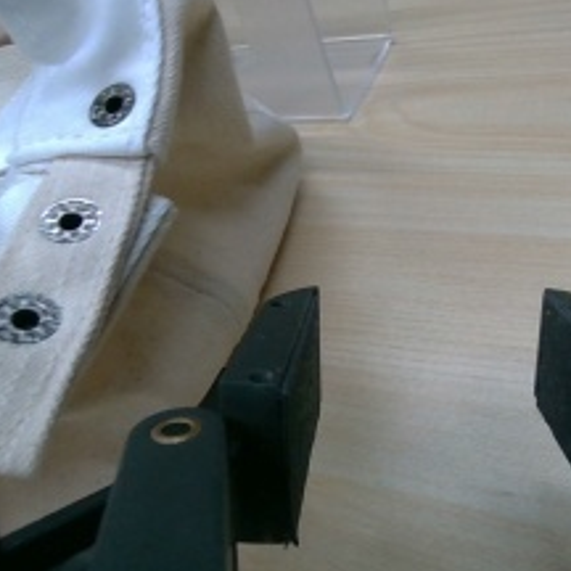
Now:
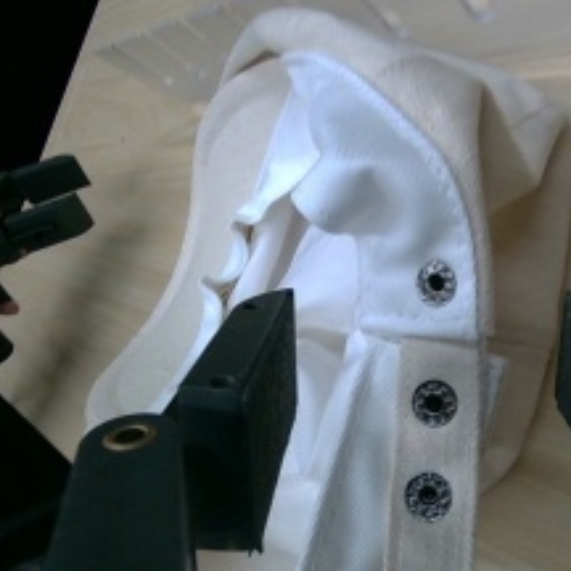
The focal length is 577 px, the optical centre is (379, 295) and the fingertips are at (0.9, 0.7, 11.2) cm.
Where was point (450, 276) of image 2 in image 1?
[130, 95]
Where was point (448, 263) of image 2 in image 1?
[130, 82]
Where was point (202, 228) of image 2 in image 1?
out of view
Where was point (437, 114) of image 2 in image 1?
out of view
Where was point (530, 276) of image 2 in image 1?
[232, 238]
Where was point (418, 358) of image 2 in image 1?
[67, 176]
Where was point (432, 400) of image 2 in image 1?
[68, 218]
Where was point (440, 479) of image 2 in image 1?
[49, 305]
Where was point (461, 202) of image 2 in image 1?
[157, 16]
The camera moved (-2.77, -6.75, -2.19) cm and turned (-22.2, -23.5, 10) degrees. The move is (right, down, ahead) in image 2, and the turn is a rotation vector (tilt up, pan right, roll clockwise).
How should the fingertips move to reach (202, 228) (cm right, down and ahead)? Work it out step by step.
In image 1: out of view, so can't triangulate
Depth ≈ 30.4 cm
Right of the camera = (x - centre x) × depth / focal length = (202 - 379) × 30.4 / 577 = -9.3 cm
Down from the camera = (y - centre y) × depth / focal length = (228 - 295) × 30.4 / 577 = -3.5 cm
Offset = (right, down, depth) - fingertips = (-9.3, -3.5, 30.4) - (0.9, 0.7, 11.2) = (-10.2, -4.2, 19.2) cm
Between the fingers? no
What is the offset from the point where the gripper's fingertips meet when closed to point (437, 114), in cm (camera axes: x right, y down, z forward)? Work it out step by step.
In image 1: out of view, so can't triangulate
Depth ≈ 10.2 cm
Right of the camera = (x - centre x) × depth / focal length = (437 - 379) × 10.2 / 577 = 1.0 cm
Down from the camera = (y - centre y) × depth / focal length = (114 - 295) × 10.2 / 577 = -3.2 cm
Offset = (right, down, depth) - fingertips = (1.0, -3.2, 10.2) - (0.9, 0.7, 11.2) = (0.1, -3.9, -1.0) cm
Between the fingers? no
